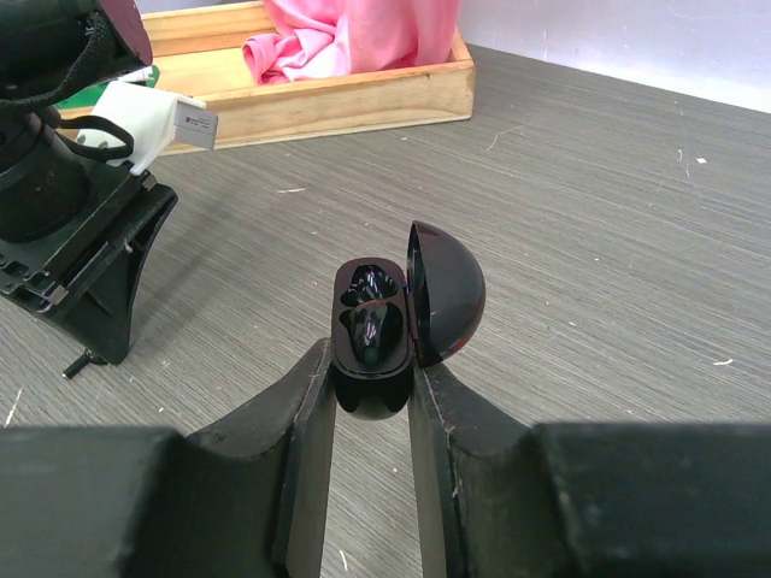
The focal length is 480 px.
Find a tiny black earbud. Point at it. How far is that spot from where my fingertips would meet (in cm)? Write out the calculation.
Where the fingertips would meet: at (372, 351), depth ≈ 14.9 cm
Tiny black earbud: at (374, 324), depth ≈ 11.5 cm
Forward = object depth - fingertip depth = 11.5 - 14.9 = -3.4 cm
Right of the fingertips ≈ 0.1 cm
Down from the fingertips ≈ -1.1 cm
Total distance = √(forward² + right² + down²) = √((-3.4)² + 0.1² + (-1.1)²) = 3.6 cm
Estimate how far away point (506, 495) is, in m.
0.043
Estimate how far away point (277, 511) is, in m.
0.067
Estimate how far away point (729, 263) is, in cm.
33.0
